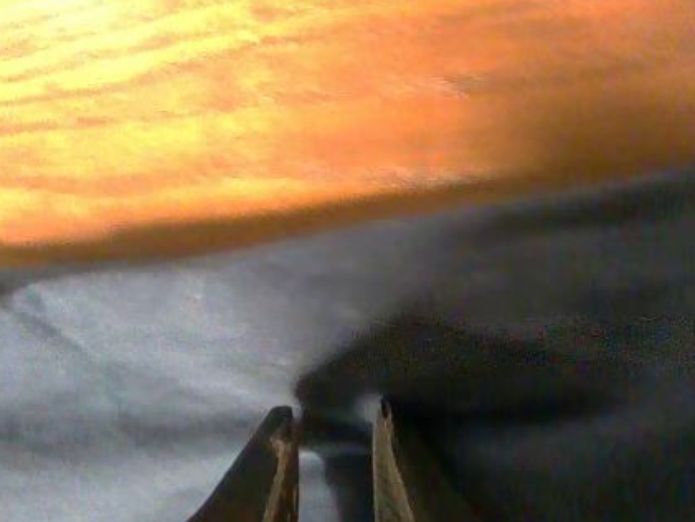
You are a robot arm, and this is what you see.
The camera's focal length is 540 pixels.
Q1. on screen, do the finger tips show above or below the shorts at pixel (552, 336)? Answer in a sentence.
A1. The finger tips appear below the shorts at pixel (552, 336) in the camera image.

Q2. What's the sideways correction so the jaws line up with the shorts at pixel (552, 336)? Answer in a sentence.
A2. Taken left-right from the claw, the shorts at pixel (552, 336) is located 4 cm right.

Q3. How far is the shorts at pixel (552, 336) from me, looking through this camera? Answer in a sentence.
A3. Seen from the camera, the shorts at pixel (552, 336) lies at a depth of 9 cm.

